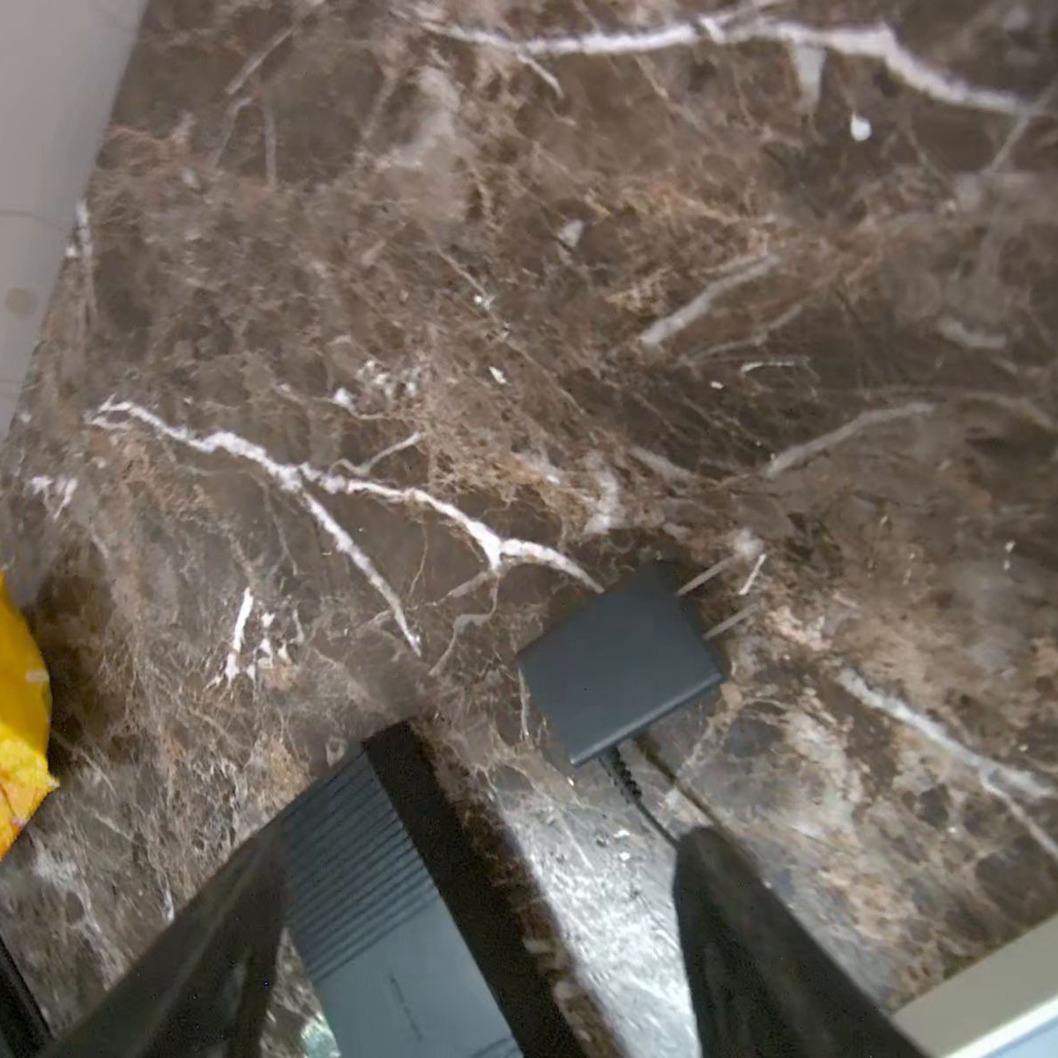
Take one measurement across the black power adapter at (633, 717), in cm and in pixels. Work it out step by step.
Actual span ≈ 4.8 cm
Edge pixels: (570, 758), (720, 662)
Span in the image = √((720 - 570)² + (758 - 662)²) = 178 px
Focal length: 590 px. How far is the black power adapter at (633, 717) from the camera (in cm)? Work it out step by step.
Distance from the camera = focal length · actual span / span in the image = 590 · 4.8 / 178 = 15.9 cm
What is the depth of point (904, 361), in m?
0.16
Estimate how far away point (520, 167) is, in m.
0.21
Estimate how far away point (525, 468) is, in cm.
20.4
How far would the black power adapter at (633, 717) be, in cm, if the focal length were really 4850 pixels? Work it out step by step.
Distance from the camera = focal length · actual span / span in the image = 4850 · 4.8 / 178 = 130.8 cm
